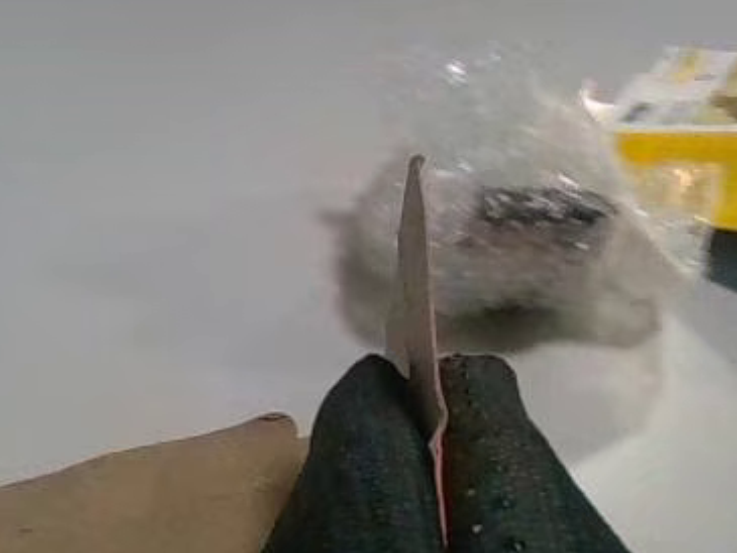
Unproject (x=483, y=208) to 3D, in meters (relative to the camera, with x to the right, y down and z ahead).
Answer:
(0.029, -0.017, 0.212)

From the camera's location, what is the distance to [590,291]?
0.767 feet

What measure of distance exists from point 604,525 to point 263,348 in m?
0.17

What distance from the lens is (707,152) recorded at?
27.6 centimetres

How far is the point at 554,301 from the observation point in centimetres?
23.9

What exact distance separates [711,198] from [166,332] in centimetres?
17.4

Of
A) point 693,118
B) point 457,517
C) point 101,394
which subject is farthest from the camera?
point 693,118

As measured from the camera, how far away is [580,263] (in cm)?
22.0

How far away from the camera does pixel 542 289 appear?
0.23 metres

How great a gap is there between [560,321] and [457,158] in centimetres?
6.9

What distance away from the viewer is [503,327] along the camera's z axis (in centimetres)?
24.9

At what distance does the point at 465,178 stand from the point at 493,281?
0.099 feet

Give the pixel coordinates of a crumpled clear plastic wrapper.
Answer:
(544, 218)

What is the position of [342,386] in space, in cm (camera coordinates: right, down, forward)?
(-0.3, 1.2, 9.0)

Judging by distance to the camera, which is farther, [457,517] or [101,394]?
[101,394]

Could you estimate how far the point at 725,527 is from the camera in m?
0.20

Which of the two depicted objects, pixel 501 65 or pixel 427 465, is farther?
pixel 501 65

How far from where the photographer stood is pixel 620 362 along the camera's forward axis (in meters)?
0.24
